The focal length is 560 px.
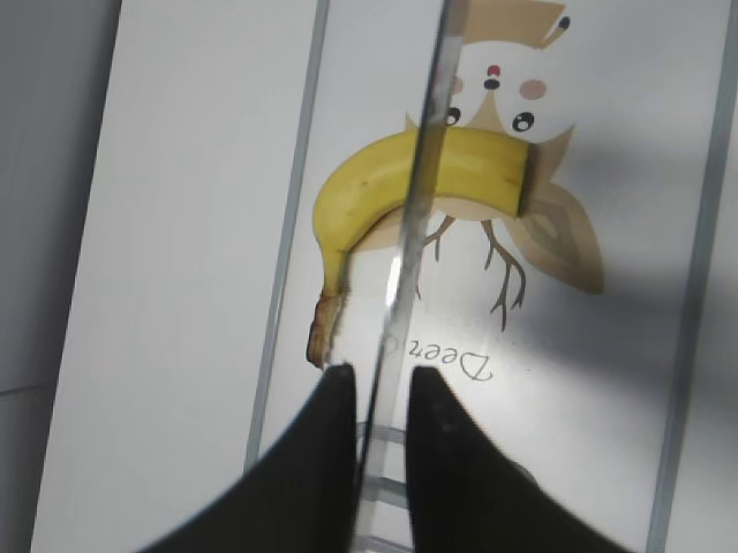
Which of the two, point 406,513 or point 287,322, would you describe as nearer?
point 406,513

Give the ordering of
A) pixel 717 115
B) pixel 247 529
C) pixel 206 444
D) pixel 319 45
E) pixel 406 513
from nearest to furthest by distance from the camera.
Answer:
pixel 247 529 → pixel 717 115 → pixel 406 513 → pixel 319 45 → pixel 206 444

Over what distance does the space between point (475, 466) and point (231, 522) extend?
0.034 meters

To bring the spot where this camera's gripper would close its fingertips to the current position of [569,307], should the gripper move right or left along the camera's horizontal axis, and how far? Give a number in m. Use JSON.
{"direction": "right", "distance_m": 0.096}

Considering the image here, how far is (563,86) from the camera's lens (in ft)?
0.949

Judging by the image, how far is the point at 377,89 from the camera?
320mm

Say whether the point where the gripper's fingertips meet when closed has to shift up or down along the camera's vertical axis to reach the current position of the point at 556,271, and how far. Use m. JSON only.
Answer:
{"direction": "up", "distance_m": 0.026}

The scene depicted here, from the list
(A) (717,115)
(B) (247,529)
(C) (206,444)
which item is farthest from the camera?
(C) (206,444)

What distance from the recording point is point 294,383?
0.330 metres

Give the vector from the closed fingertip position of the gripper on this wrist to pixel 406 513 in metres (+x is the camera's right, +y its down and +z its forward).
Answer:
(0.016, 0.105, 0.189)

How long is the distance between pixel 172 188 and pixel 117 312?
0.092 m

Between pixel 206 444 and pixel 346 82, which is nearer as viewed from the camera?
pixel 346 82

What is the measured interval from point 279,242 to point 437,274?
10.0 cm

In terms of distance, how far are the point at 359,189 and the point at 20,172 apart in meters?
0.232

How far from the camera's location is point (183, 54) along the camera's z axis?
368mm

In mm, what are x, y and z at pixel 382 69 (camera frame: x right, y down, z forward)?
(6, -107, 320)

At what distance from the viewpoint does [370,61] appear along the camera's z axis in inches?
12.68

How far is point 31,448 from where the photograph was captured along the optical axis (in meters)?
0.412

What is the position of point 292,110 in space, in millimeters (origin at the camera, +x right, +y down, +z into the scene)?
(-48, -90, 341)

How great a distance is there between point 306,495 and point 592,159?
0.255 meters

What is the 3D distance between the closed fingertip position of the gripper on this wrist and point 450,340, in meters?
0.187

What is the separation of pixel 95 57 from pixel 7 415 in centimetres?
25.4

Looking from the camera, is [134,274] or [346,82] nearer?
[346,82]

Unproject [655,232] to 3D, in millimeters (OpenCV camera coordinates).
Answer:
(136, -13, 274)

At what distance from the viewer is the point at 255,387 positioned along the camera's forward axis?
34.4 centimetres

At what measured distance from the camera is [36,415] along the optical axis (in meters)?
0.412

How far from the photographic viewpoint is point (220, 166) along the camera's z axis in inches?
14.08
